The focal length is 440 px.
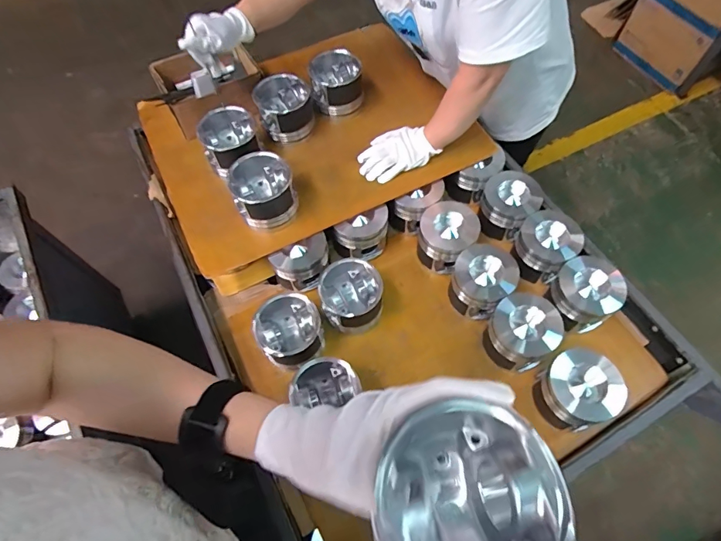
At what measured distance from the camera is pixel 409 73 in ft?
3.417

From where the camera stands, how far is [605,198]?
5.675 feet

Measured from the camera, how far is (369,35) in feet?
3.537

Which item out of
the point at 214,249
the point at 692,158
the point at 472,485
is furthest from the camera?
the point at 692,158

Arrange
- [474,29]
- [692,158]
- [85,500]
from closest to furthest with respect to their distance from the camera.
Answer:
[85,500]
[474,29]
[692,158]

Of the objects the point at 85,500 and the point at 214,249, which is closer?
the point at 85,500

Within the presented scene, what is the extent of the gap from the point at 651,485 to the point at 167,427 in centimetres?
149.9

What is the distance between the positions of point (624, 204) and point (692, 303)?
0.446 meters

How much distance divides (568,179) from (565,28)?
1.081 metres

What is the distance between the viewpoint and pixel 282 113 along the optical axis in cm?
88.1

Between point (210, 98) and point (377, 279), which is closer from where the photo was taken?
point (377, 279)

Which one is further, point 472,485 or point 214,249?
point 214,249

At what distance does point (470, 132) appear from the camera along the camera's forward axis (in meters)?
0.895

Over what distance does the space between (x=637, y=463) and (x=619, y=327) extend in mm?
849

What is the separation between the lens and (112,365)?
1.153 ft

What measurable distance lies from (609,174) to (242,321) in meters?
1.650

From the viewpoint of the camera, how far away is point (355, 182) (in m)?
0.901

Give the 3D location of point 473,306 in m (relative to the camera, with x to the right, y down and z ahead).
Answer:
(0.207, 0.065, 0.806)

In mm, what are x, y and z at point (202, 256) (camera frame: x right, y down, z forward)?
(-286, -25, 809)

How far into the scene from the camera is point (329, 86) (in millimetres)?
914

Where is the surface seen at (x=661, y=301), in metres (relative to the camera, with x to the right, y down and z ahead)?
(1.046, 0.108, 1.512)

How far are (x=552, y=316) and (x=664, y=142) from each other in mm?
1604

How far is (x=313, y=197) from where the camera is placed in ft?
2.901
